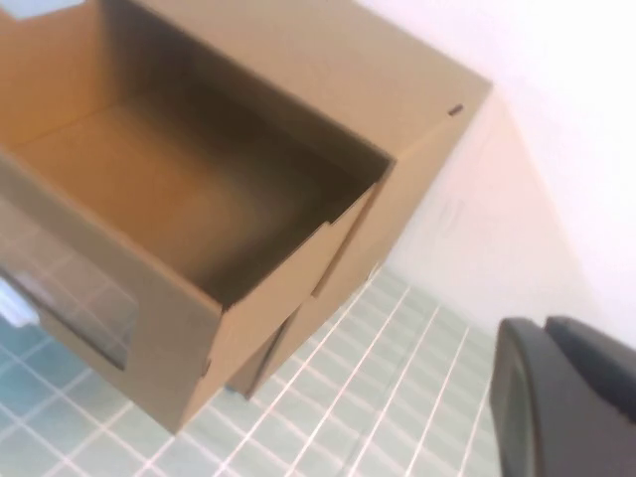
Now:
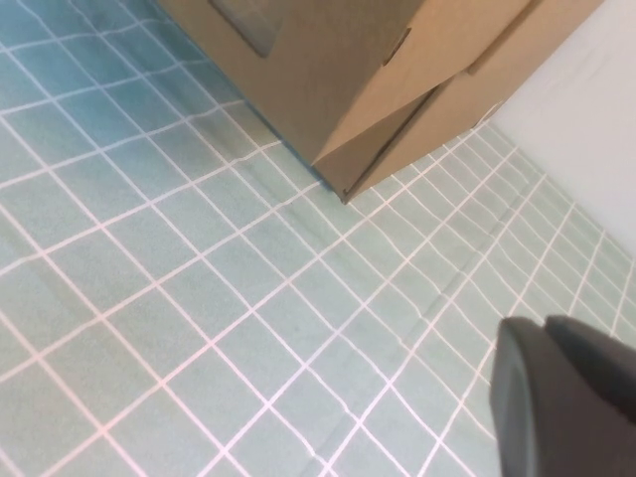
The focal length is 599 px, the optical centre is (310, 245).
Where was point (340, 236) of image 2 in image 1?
[244, 436]
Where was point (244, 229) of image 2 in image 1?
[154, 458]
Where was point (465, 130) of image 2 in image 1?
[358, 287]
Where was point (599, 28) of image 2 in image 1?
[445, 189]
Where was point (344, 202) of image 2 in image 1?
[247, 399]
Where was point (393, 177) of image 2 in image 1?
[292, 357]
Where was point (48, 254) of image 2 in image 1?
out of view
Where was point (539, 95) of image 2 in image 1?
[414, 244]
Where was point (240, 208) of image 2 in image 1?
[149, 438]
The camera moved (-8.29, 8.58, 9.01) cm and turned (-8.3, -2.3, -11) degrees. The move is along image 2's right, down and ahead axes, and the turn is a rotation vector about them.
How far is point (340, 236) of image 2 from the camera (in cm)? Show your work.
Same point in image 1: (244, 436)
Lens distortion: small
Without the rotation = (244, 436) rotated by (8.3, 2.3, 11) degrees = (244, 331)
Shift in x = 244 − 340 = -96 px
Pixels from centre = 244 − 310 = -66 px
Depth = (focal length × move right − pixels from centre × move ahead) ÷ shift = (599 × (-8.29) − (-66) × 9.01) ÷ (-96) = (-4965.71 − (-594.66)) ÷ (-96) = -4371.05 ÷ (-96) = 45.5 cm
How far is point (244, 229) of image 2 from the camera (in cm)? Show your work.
Same point in image 1: (154, 458)
Lens distortion: small
Without the rotation = (154, 458) rotated by (8.3, 2.3, 11) degrees = (157, 334)
Shift in y = 334 − 229 = 105 px
Pixels from centre = 334 − 245 = 89 px
Depth = (focal length × move down − pixels from centre × move ahead) ÷ shift = (599 × 8.58 − 89 × 9.01) ÷ 105 = (5139.42 − 801.89) ÷ 105 = 4337.53 ÷ 105 = 41.3 cm
